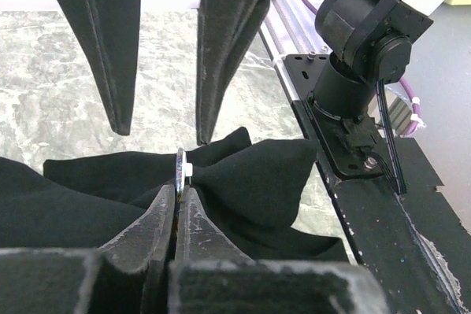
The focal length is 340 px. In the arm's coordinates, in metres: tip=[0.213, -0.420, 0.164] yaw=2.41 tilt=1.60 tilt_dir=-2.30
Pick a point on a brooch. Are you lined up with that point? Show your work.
Brooch: at (181, 170)
Where the gripper would land if lowered vertically: (178, 301)
Gap right in the picture ≈ -0.001 m
Gap up in the picture ≈ 0.010 m
Picture right, in the arm's axes = (cos(yaw), sin(yaw)) = (cos(2.41), sin(2.41)) = (-0.744, 0.668)
Picture up, in the arm's axes = (-sin(yaw), cos(yaw)) = (-0.668, -0.744)
Move = gap right × picture right + gap up × picture up = -0.001 × (-0.744, 0.668) + 0.010 × (-0.668, -0.744) = (-0.006, -0.008) m
Target = tip + move = (0.213, -0.420) + (-0.006, -0.008) = (0.207, -0.428) m
Distance to move = √((-0.006)² + (-0.008)²) = 0.010 m
Lined up (within 0.02 m)? 0.010 < 0.02, so yes
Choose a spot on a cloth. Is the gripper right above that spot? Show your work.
Cloth: at (257, 171)
Where the gripper would land if lowered vertically: (178, 301)
Gap right in the picture ≈ 0.061 m
Gap up in the picture ≈ 0.091 m
Picture right, in the arm's axes = (cos(yaw), sin(yaw)) = (cos(2.41), sin(2.41)) = (-0.744, 0.668)
Picture up, in the arm's axes = (-sin(yaw), cos(yaw)) = (-0.668, -0.744)
Move = gap right × picture right + gap up × picture up = 0.061 × (-0.744, 0.668) + 0.091 × (-0.668, -0.744) = (-0.106, -0.027) m
Target = tip + move = (0.213, -0.420) + (-0.106, -0.027) = (0.107, -0.447) m
Distance to move = √((-0.106)² + (-0.027)²) = 0.109 m
Lined up (within 0.02 m)? 0.109 ≥ 0.02, so no
